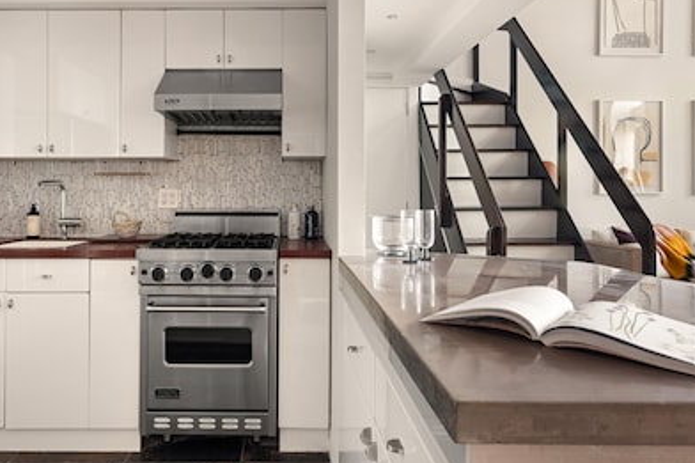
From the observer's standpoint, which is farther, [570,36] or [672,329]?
[570,36]

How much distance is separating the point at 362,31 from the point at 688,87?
488 cm

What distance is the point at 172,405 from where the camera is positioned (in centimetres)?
293

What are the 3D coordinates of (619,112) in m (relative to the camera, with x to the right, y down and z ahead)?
(2.67, -1.18, 6.11)

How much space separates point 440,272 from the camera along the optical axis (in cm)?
187

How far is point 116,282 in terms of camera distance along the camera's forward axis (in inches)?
114

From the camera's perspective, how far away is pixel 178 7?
330 cm

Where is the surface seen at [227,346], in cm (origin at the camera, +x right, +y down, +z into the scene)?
(-59, 56, 294)

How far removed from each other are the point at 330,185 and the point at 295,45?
978 mm

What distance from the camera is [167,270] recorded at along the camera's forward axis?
9.42ft

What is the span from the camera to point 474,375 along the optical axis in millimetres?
817

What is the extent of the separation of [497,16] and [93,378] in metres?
2.93

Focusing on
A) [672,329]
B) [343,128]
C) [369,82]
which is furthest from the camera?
[369,82]

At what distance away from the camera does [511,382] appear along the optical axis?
79 centimetres

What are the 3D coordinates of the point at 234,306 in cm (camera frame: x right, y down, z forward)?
(-55, 36, 292)

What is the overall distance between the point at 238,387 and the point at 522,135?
128 inches

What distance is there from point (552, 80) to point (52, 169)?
340 centimetres

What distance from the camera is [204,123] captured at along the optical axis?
358cm

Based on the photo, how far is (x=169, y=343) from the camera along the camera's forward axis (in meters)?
2.92

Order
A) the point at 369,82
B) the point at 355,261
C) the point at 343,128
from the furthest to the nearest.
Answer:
the point at 369,82
the point at 343,128
the point at 355,261

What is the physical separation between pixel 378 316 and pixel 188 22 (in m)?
2.61

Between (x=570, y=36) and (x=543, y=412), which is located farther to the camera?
(x=570, y=36)

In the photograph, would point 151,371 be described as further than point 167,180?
No
